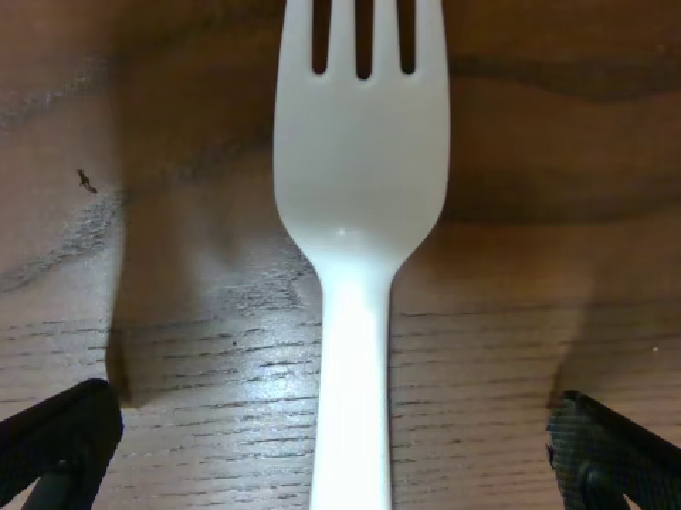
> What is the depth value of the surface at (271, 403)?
Roughly 100 millimetres.
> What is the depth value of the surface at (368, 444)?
Roughly 102 millimetres.
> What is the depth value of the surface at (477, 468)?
Roughly 108 millimetres.
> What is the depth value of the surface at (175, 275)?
Roughly 87 millimetres.
